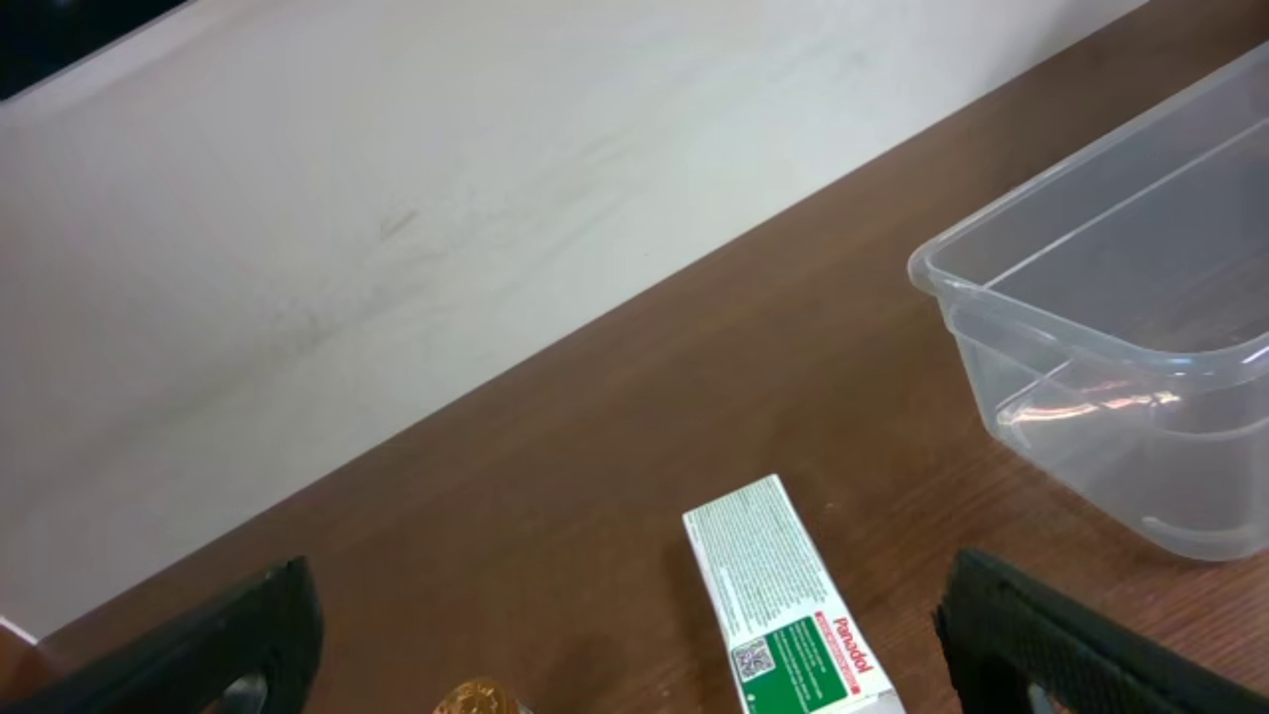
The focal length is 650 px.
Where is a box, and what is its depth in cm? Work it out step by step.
Position in the image: (782, 607)
Opposite edges: (727, 649), (835, 590)
Apparent span = √((835 - 727)² + (649 - 590)²) = 123 px
Real span ≈ 4.8 cm
Depth = focal length × real span / apparent span = 650 × 4.8 / 123 = 25.4 cm
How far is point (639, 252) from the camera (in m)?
0.627
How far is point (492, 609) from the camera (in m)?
0.372
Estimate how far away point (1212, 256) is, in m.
0.319
